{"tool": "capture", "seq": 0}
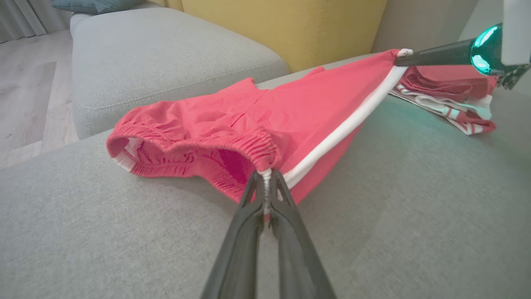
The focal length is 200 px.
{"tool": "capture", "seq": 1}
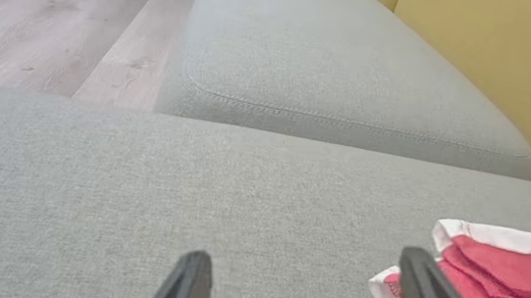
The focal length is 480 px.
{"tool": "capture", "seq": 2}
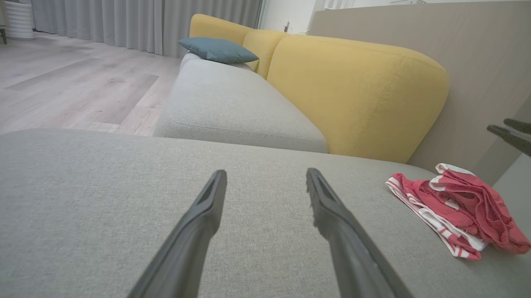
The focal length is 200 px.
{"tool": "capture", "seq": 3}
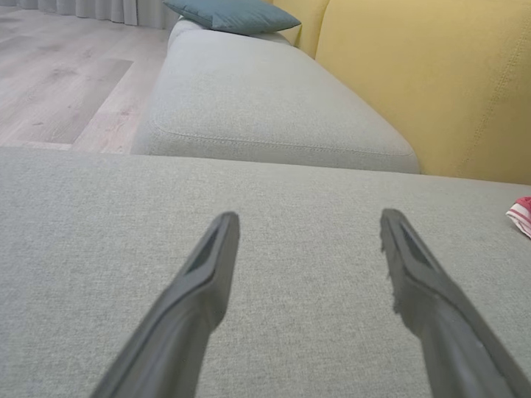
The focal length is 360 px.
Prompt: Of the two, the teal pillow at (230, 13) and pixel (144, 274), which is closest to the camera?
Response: Pixel (144, 274)

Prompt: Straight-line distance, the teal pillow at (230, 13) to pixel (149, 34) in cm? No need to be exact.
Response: 181 centimeters

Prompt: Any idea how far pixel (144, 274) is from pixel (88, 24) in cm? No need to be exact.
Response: 346 centimeters

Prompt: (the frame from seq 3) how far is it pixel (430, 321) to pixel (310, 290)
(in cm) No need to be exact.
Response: 21 centimeters

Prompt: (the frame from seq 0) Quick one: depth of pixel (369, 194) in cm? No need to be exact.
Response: 19 centimeters

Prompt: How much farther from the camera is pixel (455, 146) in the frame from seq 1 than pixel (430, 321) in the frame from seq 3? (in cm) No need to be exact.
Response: 59 centimeters

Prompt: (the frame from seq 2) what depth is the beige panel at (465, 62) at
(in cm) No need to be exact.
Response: 64 centimeters

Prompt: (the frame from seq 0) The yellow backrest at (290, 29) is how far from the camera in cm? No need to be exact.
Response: 60 centimeters

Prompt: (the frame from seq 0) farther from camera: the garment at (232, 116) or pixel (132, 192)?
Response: The garment at (232, 116)

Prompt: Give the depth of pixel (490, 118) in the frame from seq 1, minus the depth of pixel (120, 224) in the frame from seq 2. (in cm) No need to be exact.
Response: 53 centimeters

